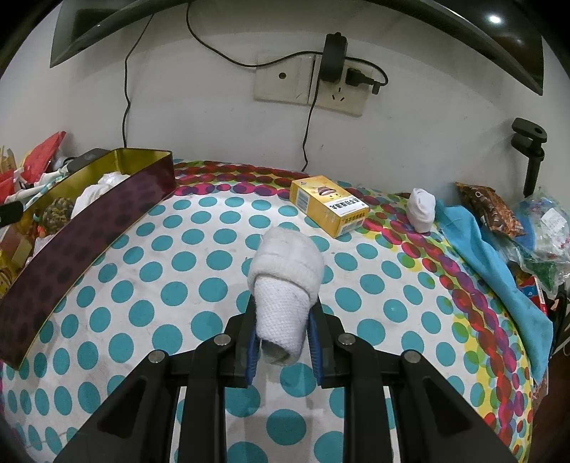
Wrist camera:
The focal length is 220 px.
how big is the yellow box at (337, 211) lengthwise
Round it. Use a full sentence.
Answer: At full length, the yellow box at (337, 211) measures close to 10 centimetres.
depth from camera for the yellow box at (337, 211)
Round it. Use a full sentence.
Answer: The distance between the lens and the yellow box at (337, 211) is 22 centimetres.
